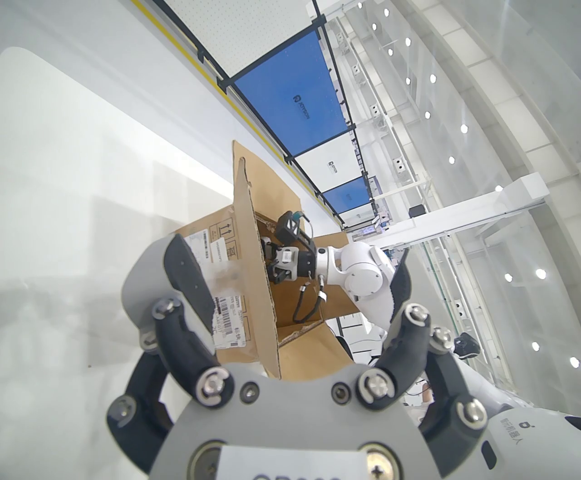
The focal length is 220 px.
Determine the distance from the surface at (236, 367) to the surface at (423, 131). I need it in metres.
8.0

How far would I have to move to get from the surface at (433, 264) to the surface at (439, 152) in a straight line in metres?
3.3

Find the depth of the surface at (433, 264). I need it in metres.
6.5

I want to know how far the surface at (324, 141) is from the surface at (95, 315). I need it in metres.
3.4

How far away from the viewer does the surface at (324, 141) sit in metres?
3.2

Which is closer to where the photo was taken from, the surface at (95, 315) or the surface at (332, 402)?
surface at (332, 402)

